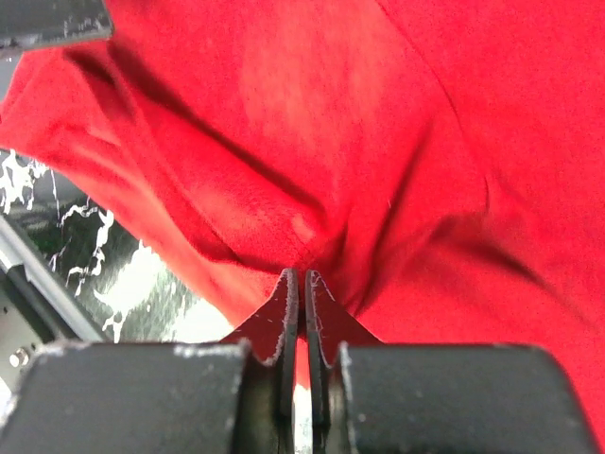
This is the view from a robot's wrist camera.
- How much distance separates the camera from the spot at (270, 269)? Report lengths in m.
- Maybe 0.160 m.
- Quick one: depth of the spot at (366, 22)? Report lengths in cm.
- Its depth is about 13.6 cm.
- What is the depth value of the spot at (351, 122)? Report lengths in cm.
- I'd say 14.5 cm.
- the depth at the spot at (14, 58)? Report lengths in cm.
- Around 24.0 cm.
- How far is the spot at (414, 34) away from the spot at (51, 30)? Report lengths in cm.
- The distance is about 12.4 cm.
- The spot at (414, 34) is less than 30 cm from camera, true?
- yes
